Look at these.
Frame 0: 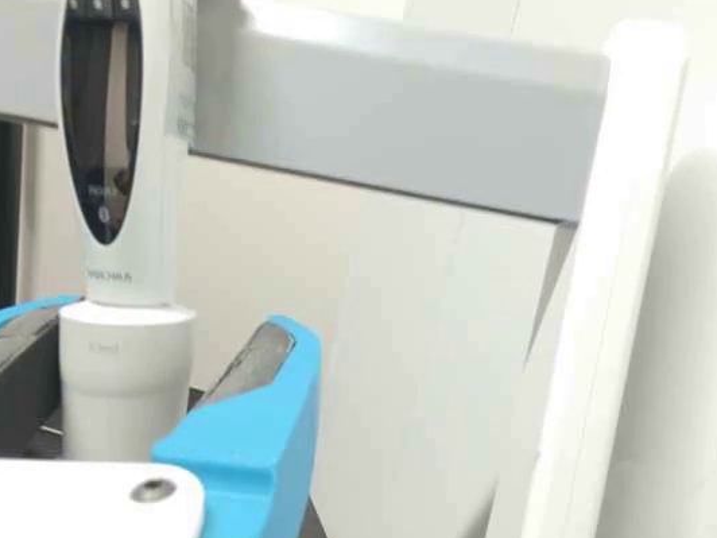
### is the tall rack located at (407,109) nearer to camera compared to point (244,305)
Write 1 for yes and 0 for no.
1

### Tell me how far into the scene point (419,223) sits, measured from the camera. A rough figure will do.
38 cm.

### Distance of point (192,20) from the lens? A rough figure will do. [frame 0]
16 cm.

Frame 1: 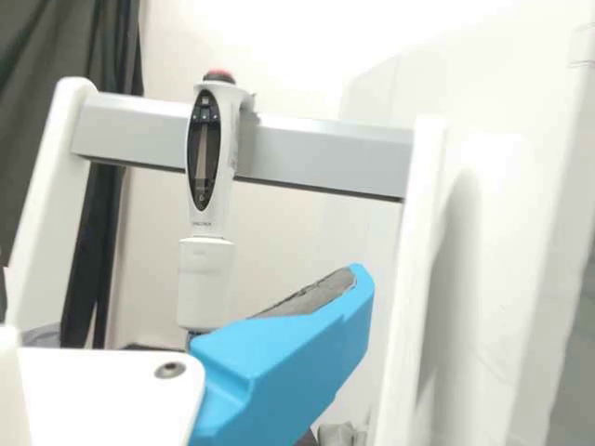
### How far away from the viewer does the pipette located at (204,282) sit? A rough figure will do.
26 cm.

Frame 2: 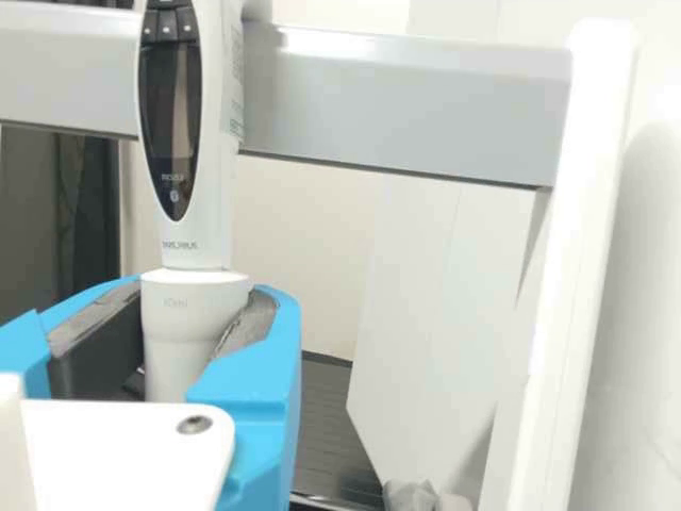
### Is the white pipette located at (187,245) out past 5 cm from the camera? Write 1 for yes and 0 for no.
1

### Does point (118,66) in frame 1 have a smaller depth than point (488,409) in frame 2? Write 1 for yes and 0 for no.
0

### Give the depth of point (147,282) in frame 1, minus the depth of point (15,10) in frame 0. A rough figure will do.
94 cm.

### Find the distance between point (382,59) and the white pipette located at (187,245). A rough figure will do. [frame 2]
11 cm.

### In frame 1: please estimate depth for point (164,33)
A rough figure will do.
113 cm.

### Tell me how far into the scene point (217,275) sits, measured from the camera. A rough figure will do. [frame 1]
26 cm.

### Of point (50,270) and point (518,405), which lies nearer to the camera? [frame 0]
Point (518,405).

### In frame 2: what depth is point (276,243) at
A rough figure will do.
101 cm.

